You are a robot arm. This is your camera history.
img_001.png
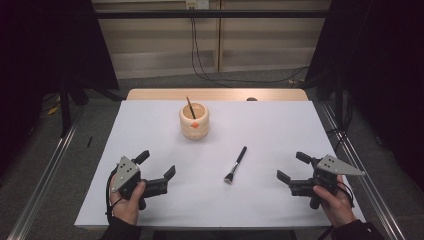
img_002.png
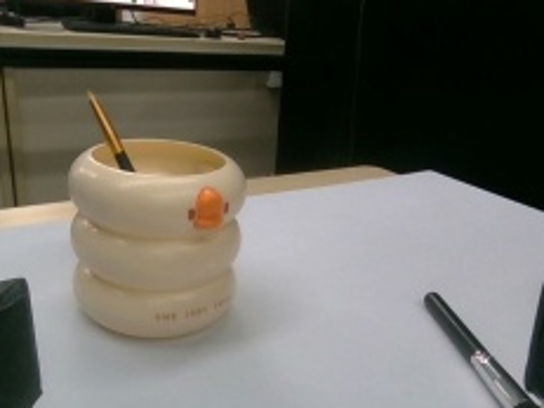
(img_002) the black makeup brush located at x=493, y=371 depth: 0.288 metres.
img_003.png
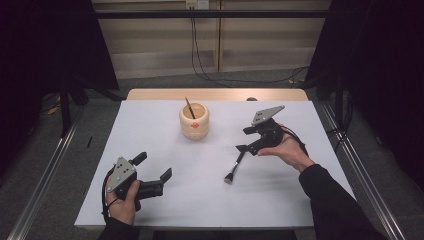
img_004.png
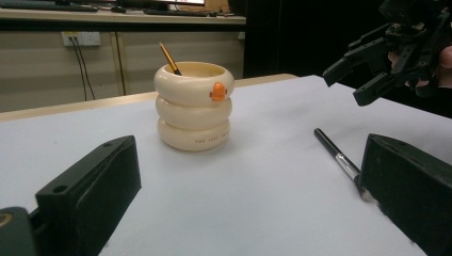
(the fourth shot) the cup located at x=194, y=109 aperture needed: 0.096 metres.
